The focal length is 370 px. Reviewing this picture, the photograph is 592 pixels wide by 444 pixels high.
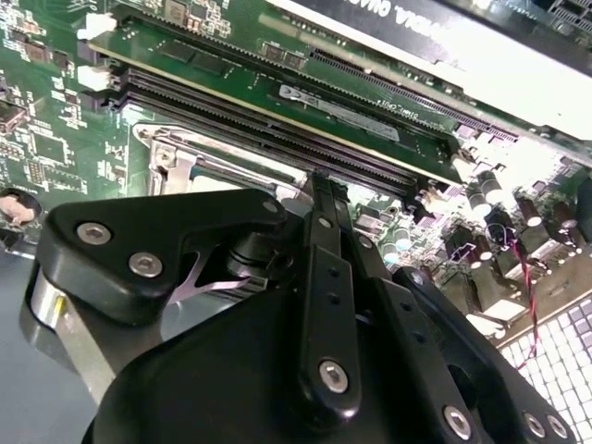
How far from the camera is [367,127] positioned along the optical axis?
13.5 cm

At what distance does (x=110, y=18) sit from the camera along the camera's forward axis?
0.397ft

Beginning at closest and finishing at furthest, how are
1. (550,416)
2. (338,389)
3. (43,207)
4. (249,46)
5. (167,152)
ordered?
(338,389) < (550,416) < (249,46) < (167,152) < (43,207)

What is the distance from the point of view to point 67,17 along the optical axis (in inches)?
5.39

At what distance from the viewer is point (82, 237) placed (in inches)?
2.77

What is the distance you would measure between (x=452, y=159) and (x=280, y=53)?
0.08 meters

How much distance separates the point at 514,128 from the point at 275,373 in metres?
0.07

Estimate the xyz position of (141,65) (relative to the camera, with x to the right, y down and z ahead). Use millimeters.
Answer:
(-48, -48, 113)

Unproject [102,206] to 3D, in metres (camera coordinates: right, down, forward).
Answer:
(-0.042, -0.003, 0.080)

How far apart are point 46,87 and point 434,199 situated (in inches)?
6.88

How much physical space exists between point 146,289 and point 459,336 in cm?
8.0

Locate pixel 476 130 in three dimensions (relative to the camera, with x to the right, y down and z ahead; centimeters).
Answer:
(7.6, -3.7, 15.2)

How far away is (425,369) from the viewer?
0.238 ft

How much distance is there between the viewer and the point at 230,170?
17.3 cm

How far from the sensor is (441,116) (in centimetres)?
14.9

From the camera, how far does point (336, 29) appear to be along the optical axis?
0.07m

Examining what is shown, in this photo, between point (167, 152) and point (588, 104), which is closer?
point (588, 104)

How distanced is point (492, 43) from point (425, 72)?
12 mm

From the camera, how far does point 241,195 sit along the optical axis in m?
0.11

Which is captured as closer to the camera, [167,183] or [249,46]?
[249,46]

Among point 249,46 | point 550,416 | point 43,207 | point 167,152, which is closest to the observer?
point 550,416

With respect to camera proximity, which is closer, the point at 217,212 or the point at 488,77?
the point at 488,77

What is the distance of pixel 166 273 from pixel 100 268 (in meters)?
0.01
